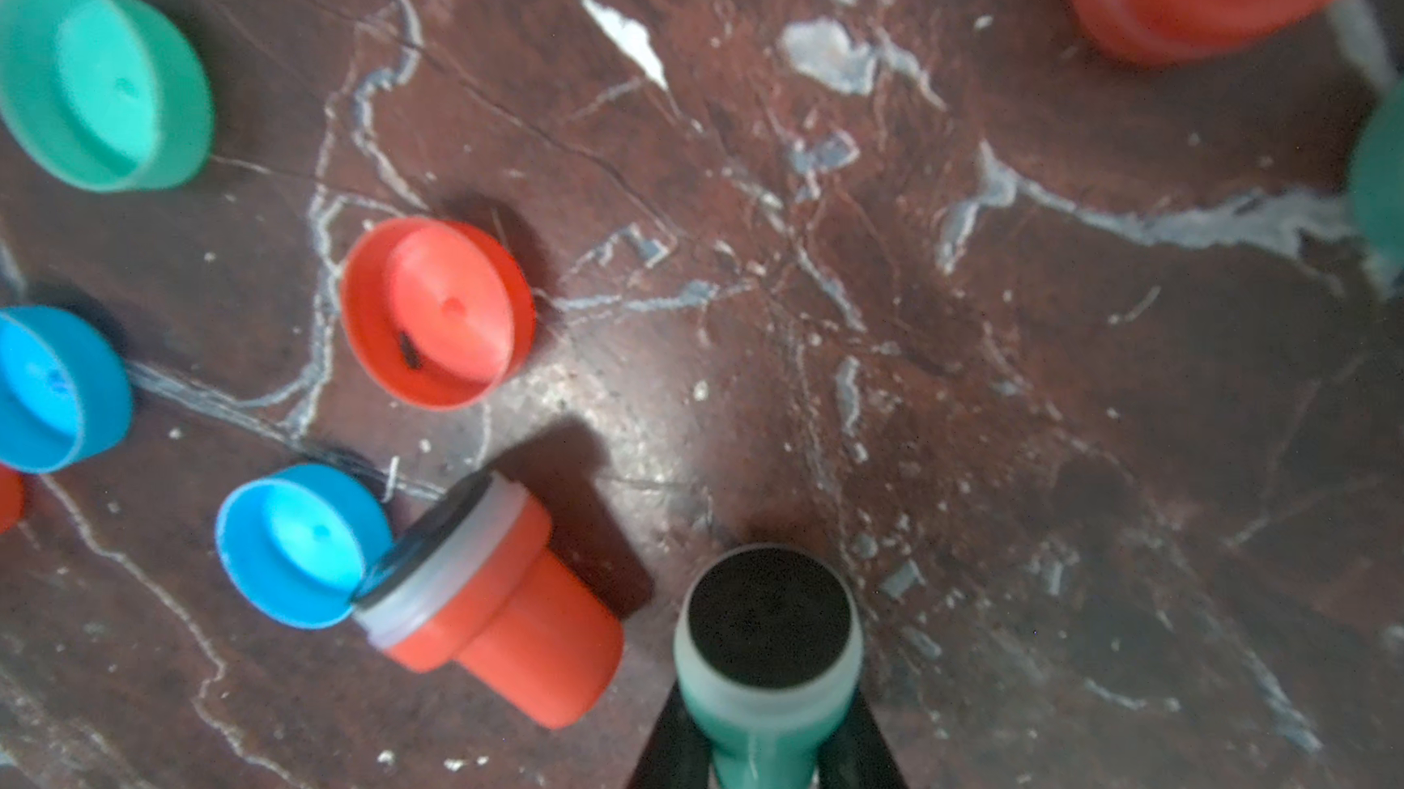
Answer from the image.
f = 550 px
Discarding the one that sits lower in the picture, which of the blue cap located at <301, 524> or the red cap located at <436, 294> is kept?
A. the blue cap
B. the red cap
B.
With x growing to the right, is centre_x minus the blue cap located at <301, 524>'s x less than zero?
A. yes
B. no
B.
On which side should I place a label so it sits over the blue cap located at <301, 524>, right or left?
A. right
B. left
B.
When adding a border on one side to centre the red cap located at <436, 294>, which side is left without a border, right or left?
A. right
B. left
A.
